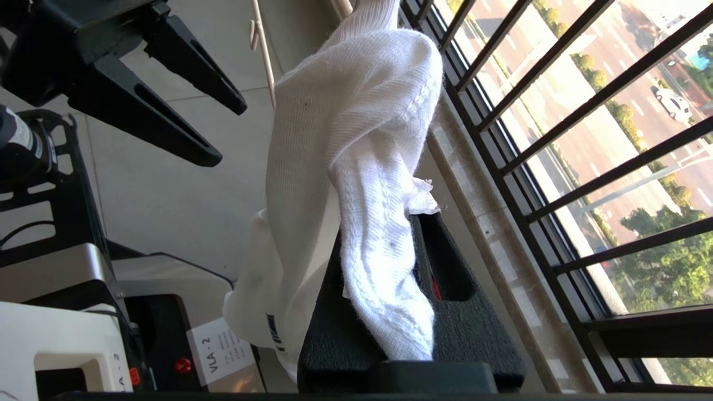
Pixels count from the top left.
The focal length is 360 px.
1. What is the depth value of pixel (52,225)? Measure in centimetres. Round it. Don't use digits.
Thirty-nine centimetres
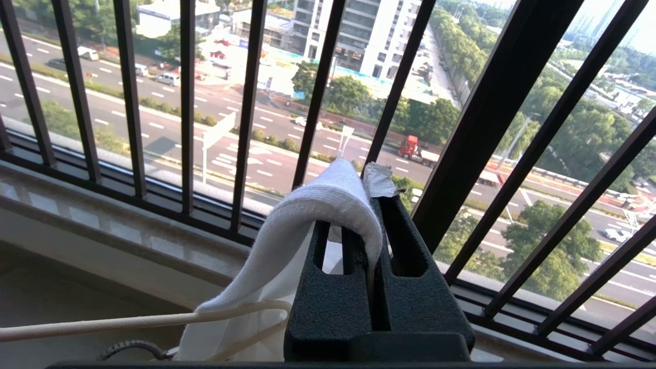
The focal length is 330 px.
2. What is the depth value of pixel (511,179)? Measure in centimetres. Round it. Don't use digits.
Forty-nine centimetres
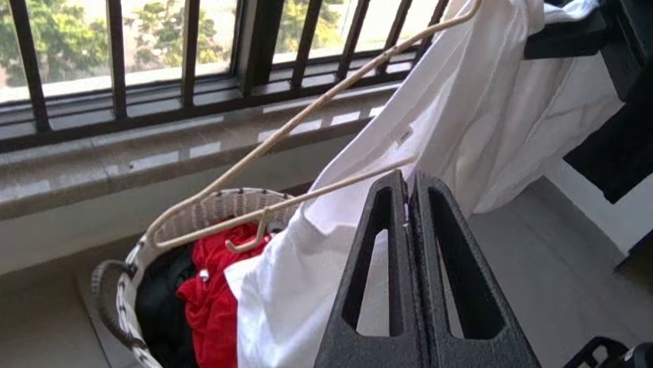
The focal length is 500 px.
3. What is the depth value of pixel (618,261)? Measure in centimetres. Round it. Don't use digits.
One hundred seventy-nine centimetres
